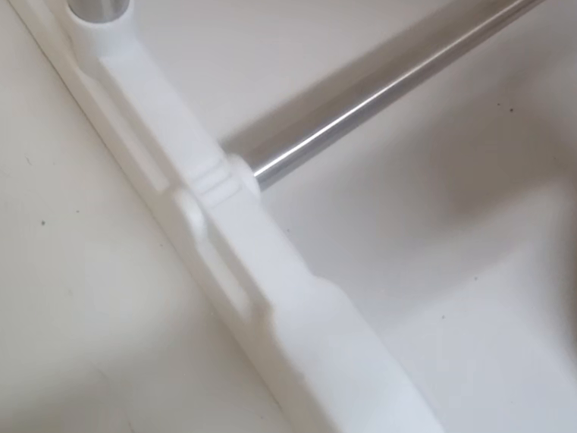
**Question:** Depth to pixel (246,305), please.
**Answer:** 17.4 centimetres

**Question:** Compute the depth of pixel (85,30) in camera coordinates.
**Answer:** 18.2 centimetres

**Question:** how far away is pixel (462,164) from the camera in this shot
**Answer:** 26.1 centimetres

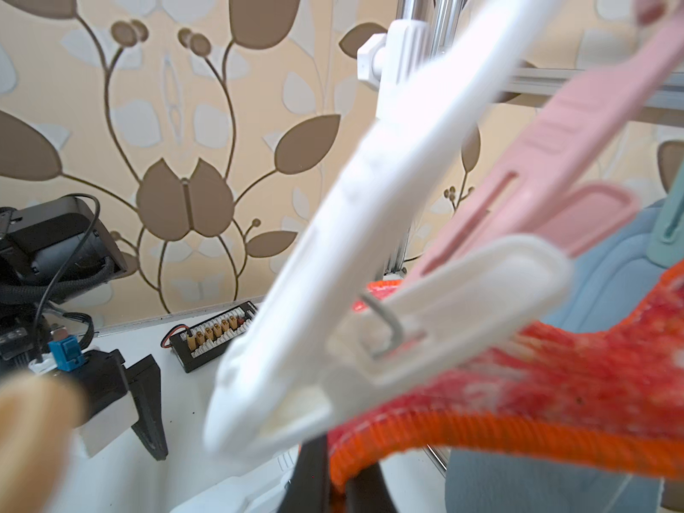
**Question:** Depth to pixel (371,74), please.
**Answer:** 19.7 centimetres

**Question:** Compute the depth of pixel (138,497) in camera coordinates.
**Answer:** 30.5 centimetres

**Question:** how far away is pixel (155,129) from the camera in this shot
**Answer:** 43.5 centimetres

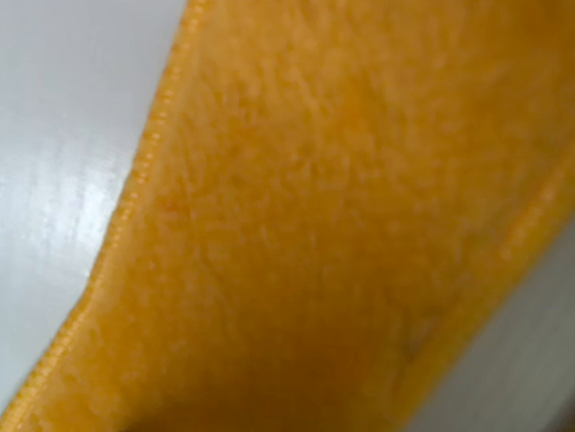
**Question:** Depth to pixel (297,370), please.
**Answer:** 8.5 centimetres

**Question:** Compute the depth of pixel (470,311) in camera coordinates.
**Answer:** 8.3 centimetres

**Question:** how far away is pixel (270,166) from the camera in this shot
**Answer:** 7.7 centimetres

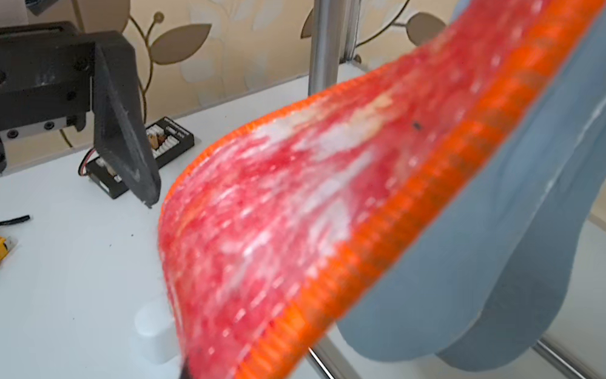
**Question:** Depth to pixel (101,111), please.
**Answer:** 19.6 centimetres

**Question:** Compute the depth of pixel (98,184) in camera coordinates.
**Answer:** 49.3 centimetres

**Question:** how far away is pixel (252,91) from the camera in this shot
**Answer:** 75.2 centimetres

